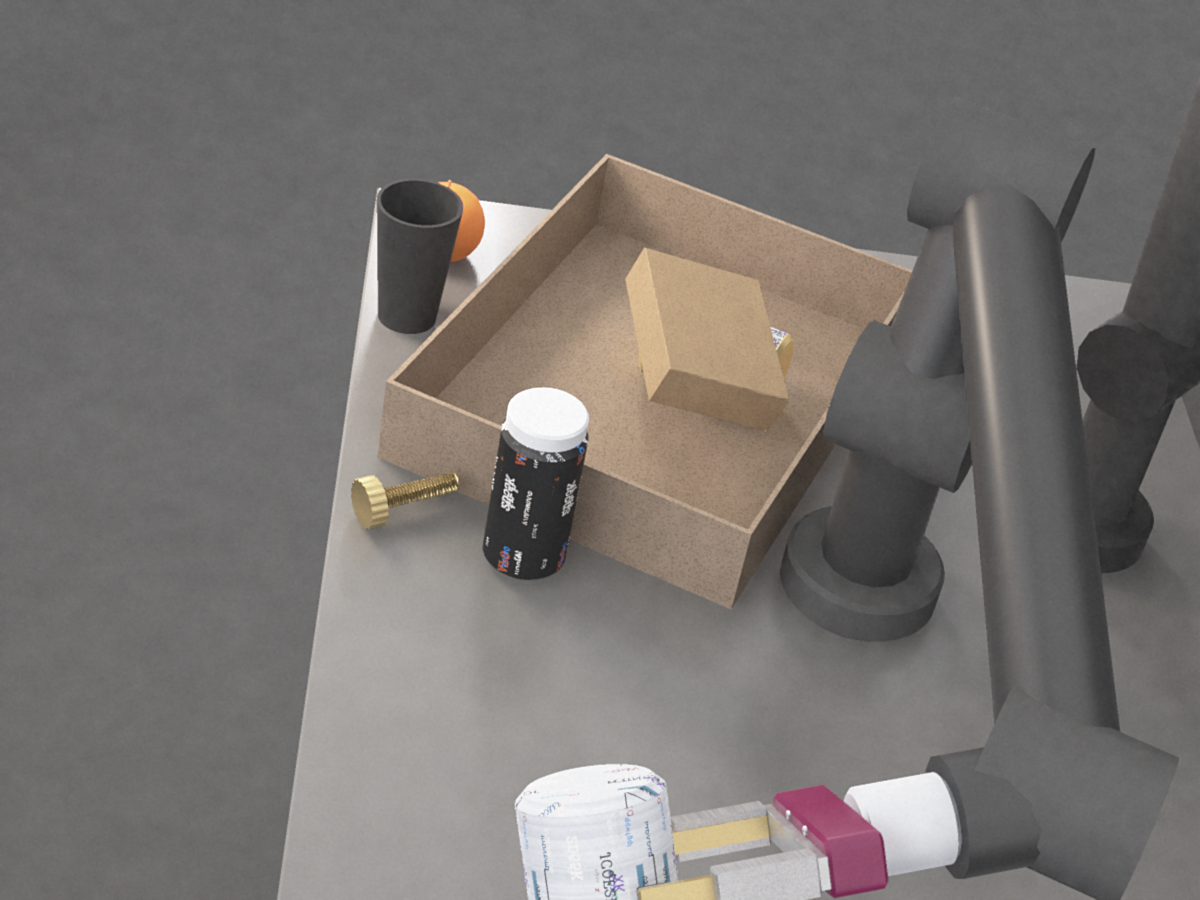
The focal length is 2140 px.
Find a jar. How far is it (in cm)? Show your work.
Position in the image: (536, 483)
Edge pixels: (520, 578), (552, 389)
Span in pixels = sqrt((552 - 520)^2 + (578 - 389)^2) = 192 px
Actual span ≈ 14.4 cm
Depth = focal length * actual span / span in pixels = 2140 * 14.4 / 192 = 160.5 cm
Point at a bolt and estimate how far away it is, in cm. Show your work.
Position in the image: (382, 499)
Edge pixels: (353, 506), (458, 480)
Span in pixels = sqrt((458 - 353)^2 + (506 - 480)^2) = 108 px
Actual span ≈ 8.2 cm
Depth = focal length * actual span / span in pixels = 2140 * 8.2 / 108 = 162.5 cm
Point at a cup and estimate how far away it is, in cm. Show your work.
Position in the image: (414, 251)
Edge pixels: (420, 179), (420, 332)
Span in pixels = 332 - 179 = 153 px
Actual span ≈ 12.6 cm
Depth = focal length * actual span / span in pixels = 2140 * 12.6 / 153 = 176.2 cm
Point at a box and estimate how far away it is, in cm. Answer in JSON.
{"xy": [705, 340], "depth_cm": 166.0}
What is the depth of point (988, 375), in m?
1.35
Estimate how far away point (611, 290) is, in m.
1.87
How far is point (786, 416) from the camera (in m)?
1.77
